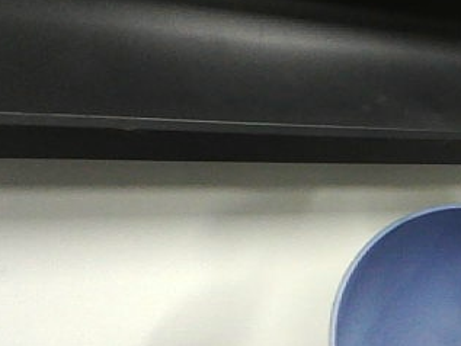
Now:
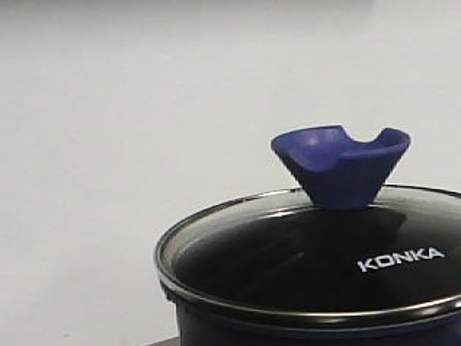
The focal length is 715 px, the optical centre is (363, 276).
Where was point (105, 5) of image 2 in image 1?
[228, 227]
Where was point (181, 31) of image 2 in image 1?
[293, 251]
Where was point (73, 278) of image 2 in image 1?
out of view
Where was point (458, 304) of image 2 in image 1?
out of view
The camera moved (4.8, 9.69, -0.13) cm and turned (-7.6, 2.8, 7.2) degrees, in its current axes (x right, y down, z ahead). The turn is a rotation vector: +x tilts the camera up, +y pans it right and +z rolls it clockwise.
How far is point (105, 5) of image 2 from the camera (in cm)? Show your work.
Match in image 1: (228, 227)
Lens distortion: small
Without the rotation = (228, 227) rotated by (7.6, -2.8, -7.2) degrees = (178, 150)
Parallax in y = 150 - 5 = 145 px
Pixels from centre = 150 - 276 = -126 px
Depth = (focal length · move down - pixels from centre · move ahead) / parallax = (715 · 9.69 - (-126) · (-0.13)) / 145 = (6928.35 - 16.38) / 145 = 6911.97 / 145 = 47.7 cm
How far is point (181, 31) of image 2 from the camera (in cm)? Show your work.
Match in image 1: (293, 251)
Lens distortion: small
Without the rotation = (293, 251) rotated by (7.6, -2.8, -7.2) degrees = (248, 166)
Parallax in y = 166 - 31 = 135 px
Pixels from centre = 166 - 276 = -110 px
Depth = (focal length · move down - pixels from centre · move ahead) / parallax = (715 · 9.69 - (-110) · (-0.13)) / 135 = (6928.35 - 14.3) / 135 = 6914.05 / 135 = 51.2 cm
